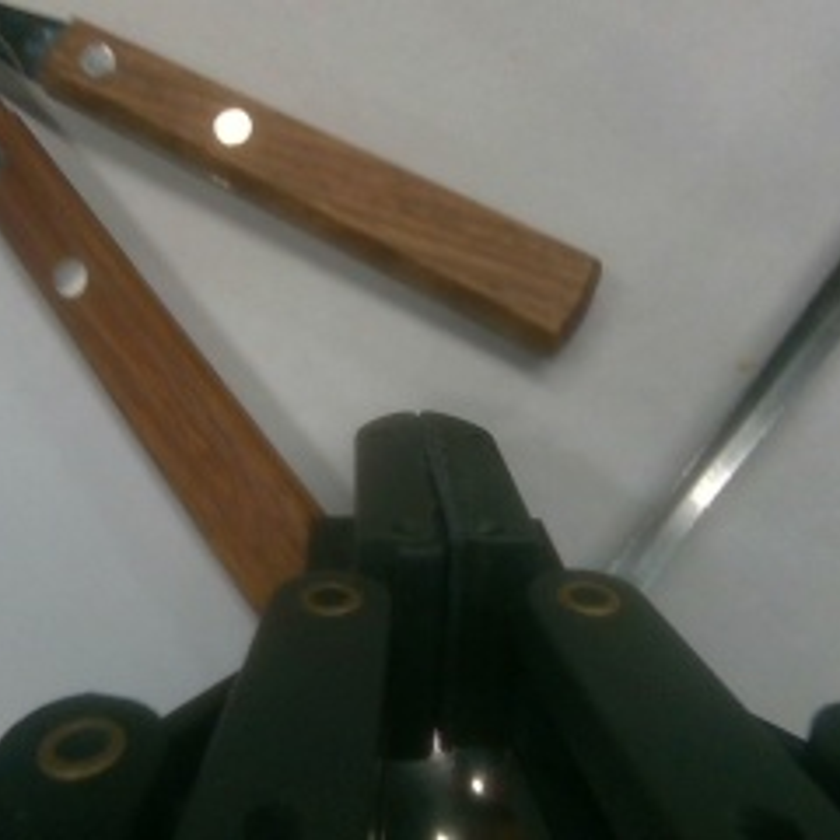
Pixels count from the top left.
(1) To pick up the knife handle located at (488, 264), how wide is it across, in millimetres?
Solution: About 14 mm
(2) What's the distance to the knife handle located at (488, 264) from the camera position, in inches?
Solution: About 4.4 in
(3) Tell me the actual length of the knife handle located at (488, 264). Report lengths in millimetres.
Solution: About 97 mm
